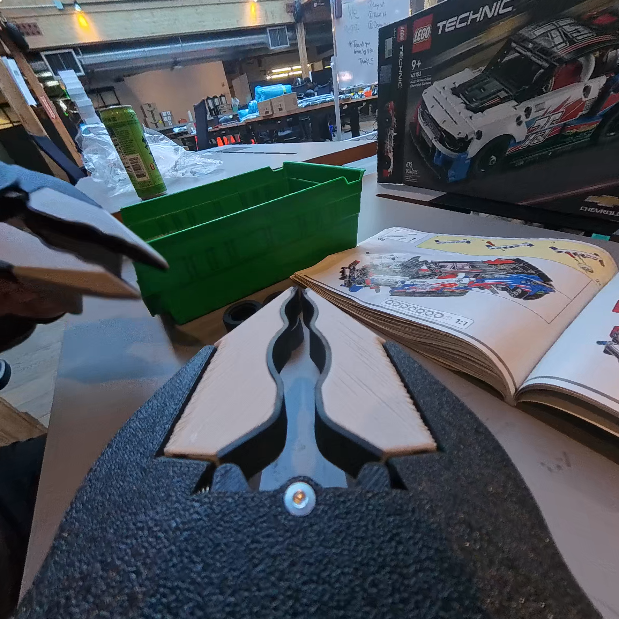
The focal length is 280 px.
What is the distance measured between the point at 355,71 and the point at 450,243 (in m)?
3.160

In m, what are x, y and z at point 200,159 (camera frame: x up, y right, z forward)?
(0.374, -0.277, 0.714)

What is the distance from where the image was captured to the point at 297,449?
0.604 ft

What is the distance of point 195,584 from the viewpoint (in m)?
0.040

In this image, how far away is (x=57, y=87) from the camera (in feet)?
16.077

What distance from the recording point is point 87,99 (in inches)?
129.17

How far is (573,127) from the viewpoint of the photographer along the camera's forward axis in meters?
0.368

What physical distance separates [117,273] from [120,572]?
236 millimetres

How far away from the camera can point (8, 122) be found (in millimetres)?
4446

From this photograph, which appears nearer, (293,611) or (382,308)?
(293,611)

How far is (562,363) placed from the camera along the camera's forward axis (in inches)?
6.80

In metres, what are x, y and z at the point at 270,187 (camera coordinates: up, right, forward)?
(0.214, -0.070, 0.502)

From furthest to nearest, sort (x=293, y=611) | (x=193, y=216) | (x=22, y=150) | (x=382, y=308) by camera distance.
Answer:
1. (x=22, y=150)
2. (x=193, y=216)
3. (x=382, y=308)
4. (x=293, y=611)

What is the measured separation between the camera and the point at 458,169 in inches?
20.28

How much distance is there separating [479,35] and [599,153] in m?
0.235

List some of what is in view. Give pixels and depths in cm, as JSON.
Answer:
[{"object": "green bin", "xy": [250, 238], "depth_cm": 31.3}, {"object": "green can", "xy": [132, 151], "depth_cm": 51.9}, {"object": "open instruction book", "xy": [457, 292], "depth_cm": 24.8}]

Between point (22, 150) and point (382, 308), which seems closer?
point (382, 308)

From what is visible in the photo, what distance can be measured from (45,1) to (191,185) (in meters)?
7.736
